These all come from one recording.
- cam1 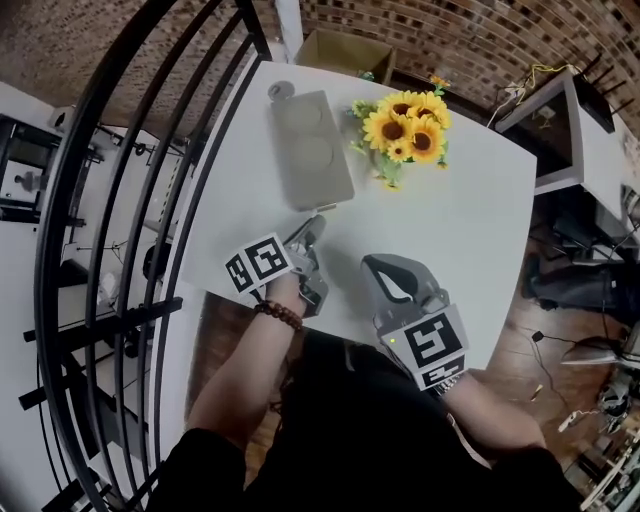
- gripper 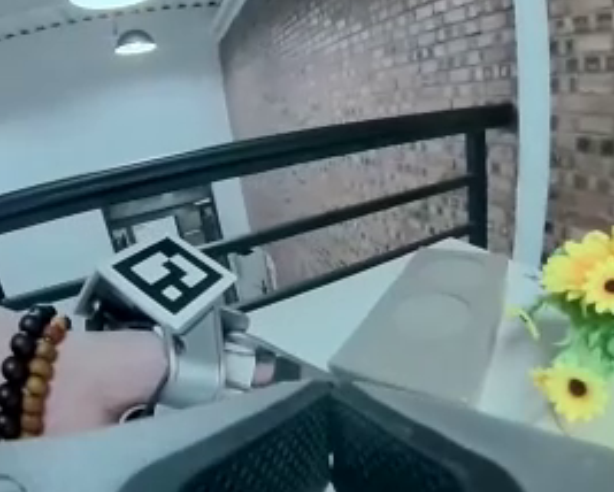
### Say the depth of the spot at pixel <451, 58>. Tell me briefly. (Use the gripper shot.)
About 1.21 meters.

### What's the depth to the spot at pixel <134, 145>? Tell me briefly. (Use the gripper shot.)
Maybe 5.00 meters.

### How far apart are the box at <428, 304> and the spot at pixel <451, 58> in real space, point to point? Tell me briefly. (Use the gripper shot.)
Roughly 1.28 meters.

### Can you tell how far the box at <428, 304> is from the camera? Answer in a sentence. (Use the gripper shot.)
It's about 0.34 meters away.

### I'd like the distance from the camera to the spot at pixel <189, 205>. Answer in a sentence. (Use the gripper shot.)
I'd estimate 6.21 meters.

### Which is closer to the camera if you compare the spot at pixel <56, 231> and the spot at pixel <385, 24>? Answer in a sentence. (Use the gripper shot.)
It looks like the spot at pixel <385, 24> is nearer.

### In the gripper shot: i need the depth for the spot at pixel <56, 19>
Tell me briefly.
Around 3.73 meters.

